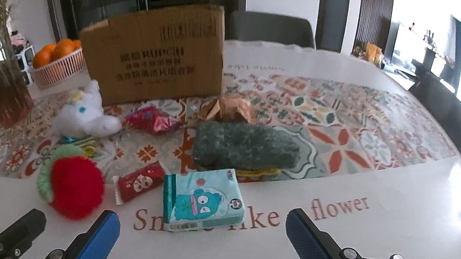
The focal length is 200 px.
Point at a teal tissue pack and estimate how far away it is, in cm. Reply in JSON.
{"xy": [203, 199], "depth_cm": 17.6}
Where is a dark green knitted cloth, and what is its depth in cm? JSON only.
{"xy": [221, 145], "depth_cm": 22.9}
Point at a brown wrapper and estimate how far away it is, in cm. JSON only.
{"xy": [227, 109], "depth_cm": 26.9}
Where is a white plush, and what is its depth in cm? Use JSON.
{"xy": [83, 118], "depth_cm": 25.0}
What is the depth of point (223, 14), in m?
0.24
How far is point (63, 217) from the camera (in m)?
0.19
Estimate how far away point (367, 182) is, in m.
0.20
